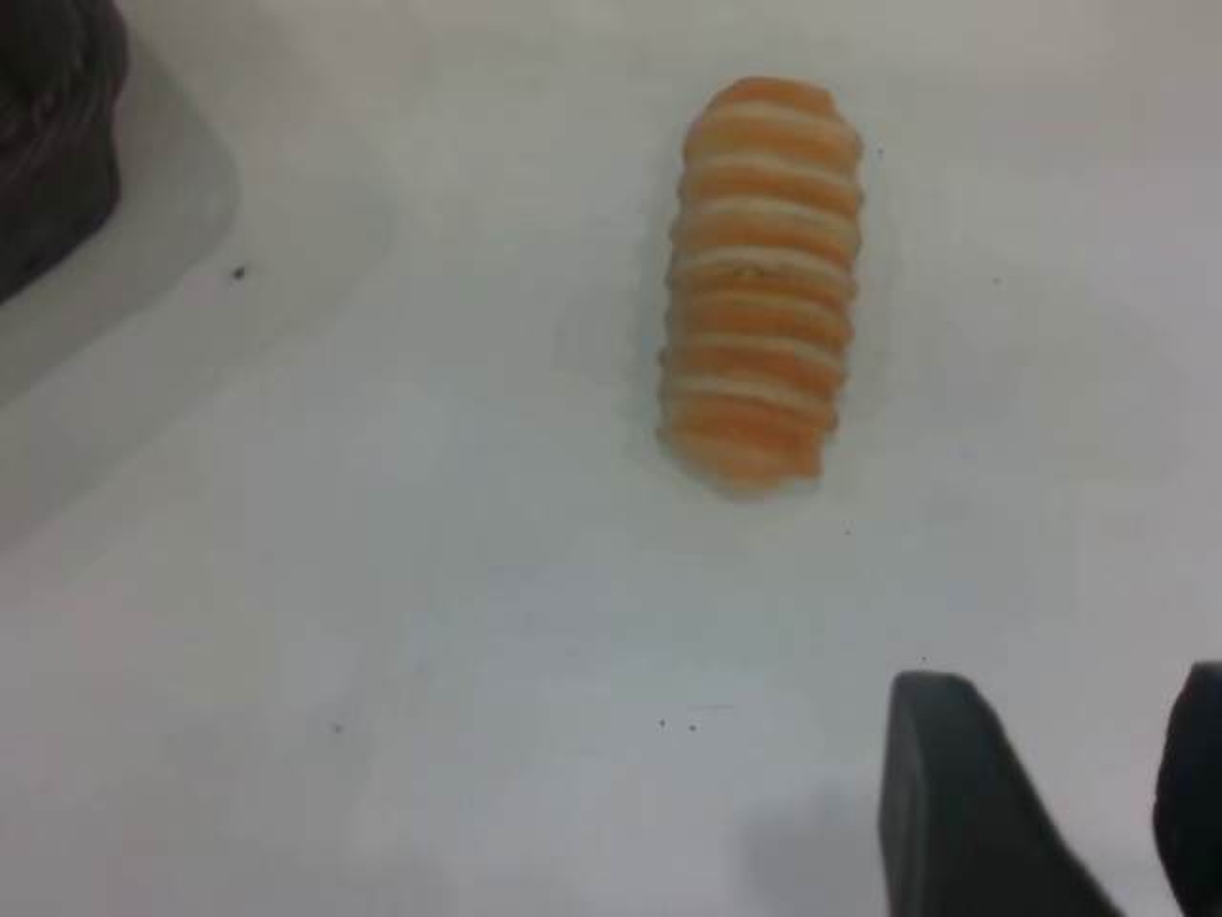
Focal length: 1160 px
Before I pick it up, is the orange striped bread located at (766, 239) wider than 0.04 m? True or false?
true
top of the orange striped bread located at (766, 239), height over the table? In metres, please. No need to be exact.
0.04 m
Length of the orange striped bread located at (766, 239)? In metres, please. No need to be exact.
0.14 m
